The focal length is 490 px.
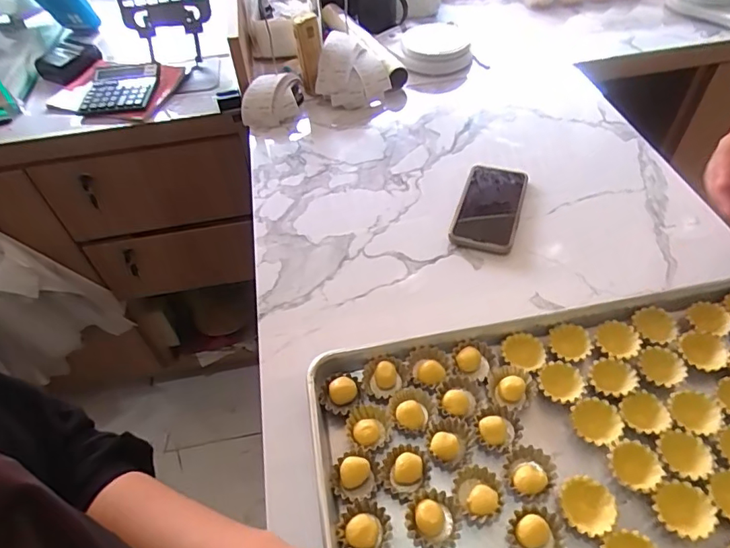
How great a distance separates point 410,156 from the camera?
76.1 centimetres

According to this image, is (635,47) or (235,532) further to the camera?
(635,47)

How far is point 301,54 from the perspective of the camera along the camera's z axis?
87.7 centimetres

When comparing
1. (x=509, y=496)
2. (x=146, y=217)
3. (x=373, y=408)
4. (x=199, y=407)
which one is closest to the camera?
(x=509, y=496)

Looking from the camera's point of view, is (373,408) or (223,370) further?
(223,370)

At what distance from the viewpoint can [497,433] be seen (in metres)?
0.45

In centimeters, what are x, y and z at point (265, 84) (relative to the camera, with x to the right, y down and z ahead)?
(-17.2, -32.7, 86.5)

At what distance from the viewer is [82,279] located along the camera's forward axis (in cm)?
108.0

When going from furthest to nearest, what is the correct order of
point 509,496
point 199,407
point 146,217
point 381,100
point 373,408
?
point 199,407
point 146,217
point 381,100
point 373,408
point 509,496

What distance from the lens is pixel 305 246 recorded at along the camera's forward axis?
0.66m

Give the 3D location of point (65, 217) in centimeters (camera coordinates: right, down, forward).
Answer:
(-57.9, -10.8, 96.5)

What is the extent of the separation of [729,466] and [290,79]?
0.80 meters

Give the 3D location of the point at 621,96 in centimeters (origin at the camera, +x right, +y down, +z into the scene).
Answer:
(50.9, -35.1, 98.2)

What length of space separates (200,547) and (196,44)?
1.02 meters

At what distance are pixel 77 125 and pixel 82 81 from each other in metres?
0.12

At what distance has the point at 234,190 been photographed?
1.02 m

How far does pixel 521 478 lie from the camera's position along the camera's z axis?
42.1 centimetres

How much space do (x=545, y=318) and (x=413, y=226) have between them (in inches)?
8.61

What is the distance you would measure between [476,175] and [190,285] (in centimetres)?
75.3

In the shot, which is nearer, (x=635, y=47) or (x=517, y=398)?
(x=517, y=398)

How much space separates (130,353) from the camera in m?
1.36

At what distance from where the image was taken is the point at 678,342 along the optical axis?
0.50 metres

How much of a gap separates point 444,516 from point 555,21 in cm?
100.9
